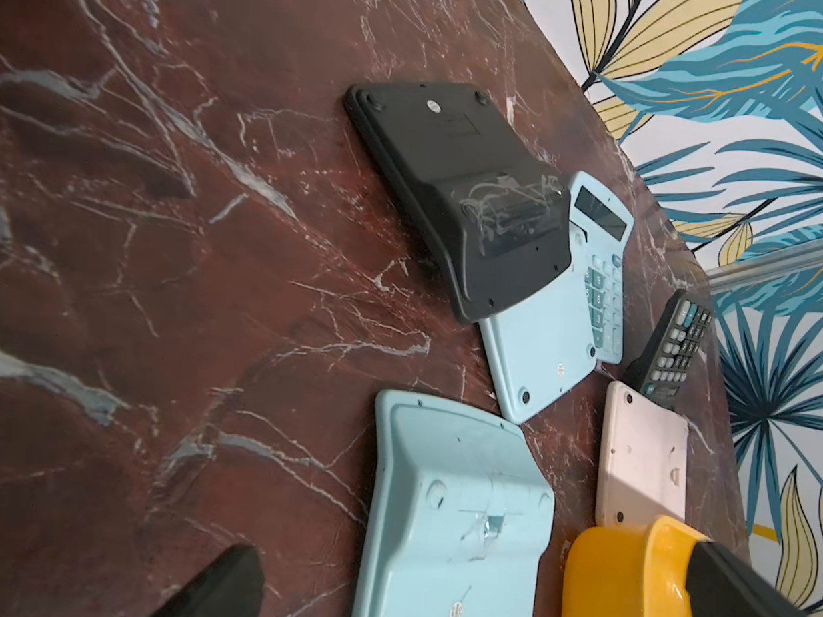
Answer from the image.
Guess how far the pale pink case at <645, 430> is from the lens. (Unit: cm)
41.0 centimeters

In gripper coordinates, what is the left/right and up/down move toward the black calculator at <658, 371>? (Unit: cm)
right by 18.4 centimeters, then down by 16.6 centimeters

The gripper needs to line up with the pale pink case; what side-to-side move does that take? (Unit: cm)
right by 15.8 centimeters

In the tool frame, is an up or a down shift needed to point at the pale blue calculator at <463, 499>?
down

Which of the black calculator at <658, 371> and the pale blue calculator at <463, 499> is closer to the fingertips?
the pale blue calculator

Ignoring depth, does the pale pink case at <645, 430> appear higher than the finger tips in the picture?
yes

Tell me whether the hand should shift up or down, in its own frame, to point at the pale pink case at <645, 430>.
down

